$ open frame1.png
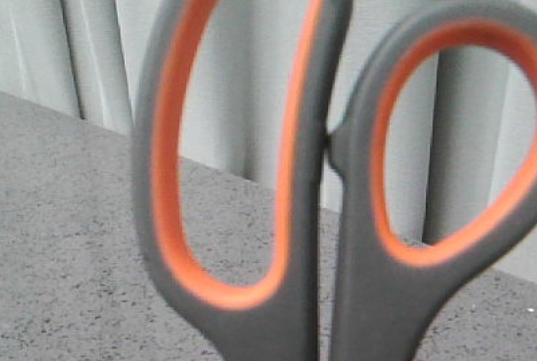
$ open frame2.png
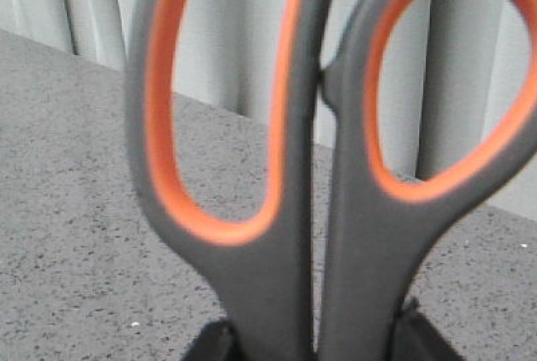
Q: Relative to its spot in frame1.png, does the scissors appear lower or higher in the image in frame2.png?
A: higher
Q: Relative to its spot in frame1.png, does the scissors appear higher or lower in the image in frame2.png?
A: higher
